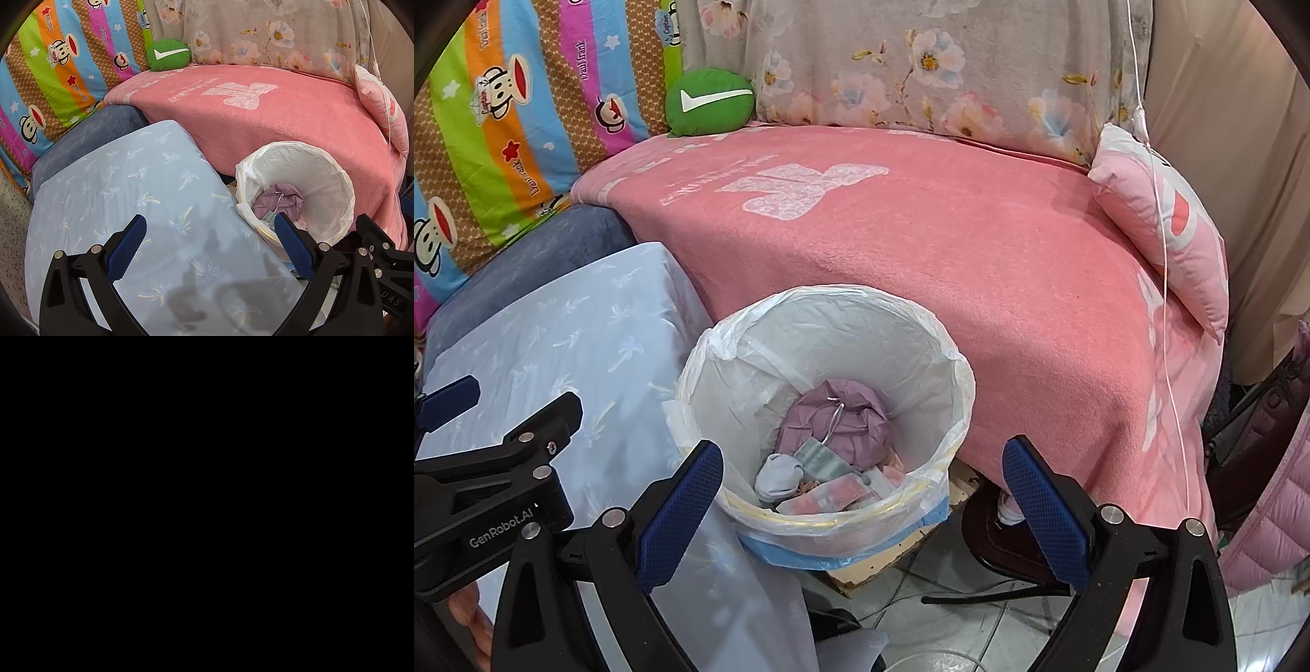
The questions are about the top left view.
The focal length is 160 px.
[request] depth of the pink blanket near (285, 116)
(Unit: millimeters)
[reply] Approximately 374 mm.
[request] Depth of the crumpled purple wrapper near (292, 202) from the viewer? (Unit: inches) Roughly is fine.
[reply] Approximately 15 in.
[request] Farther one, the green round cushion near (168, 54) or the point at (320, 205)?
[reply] The green round cushion near (168, 54).
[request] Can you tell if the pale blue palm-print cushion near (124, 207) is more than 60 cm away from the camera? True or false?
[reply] False.
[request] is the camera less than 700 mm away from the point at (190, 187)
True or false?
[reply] True.
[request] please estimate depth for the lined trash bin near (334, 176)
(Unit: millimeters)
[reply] Approximately 275 mm.
